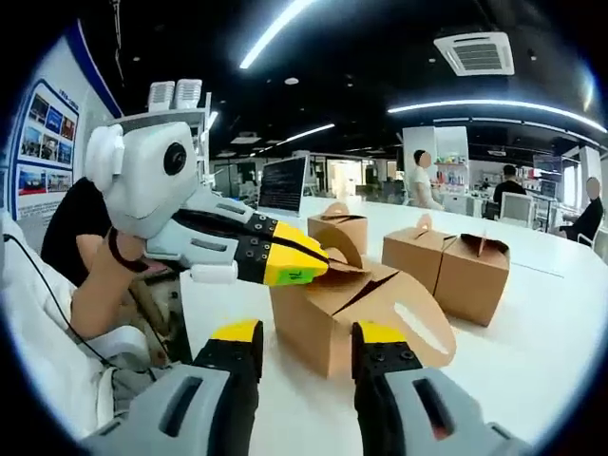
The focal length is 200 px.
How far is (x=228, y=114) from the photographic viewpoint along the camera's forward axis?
373.9 cm

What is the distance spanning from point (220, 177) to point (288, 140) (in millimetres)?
2327

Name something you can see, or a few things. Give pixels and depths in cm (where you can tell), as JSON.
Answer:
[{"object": "paper box", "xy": [333, 313], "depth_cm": 12.5}, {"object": "white table", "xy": [532, 351]}]

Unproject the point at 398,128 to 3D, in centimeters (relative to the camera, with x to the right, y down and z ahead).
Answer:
(249.6, -275.4, 456.4)

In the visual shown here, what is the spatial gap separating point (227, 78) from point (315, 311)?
3.579 metres

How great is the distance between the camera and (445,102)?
2543 millimetres

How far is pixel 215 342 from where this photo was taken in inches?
2.92

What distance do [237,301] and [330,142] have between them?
5.438 metres

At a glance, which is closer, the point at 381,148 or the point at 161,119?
the point at 161,119

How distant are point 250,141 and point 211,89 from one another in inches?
96.91

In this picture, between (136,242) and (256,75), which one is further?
(256,75)

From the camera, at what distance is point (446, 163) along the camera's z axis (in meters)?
2.922

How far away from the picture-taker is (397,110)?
336.9 centimetres

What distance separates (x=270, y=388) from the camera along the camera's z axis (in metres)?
0.134

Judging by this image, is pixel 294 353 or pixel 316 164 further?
pixel 316 164

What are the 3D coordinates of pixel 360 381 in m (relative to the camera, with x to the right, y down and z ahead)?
(0.023, 0.065, 0.065)

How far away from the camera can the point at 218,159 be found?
5.449m

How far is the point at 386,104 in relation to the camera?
326.6cm
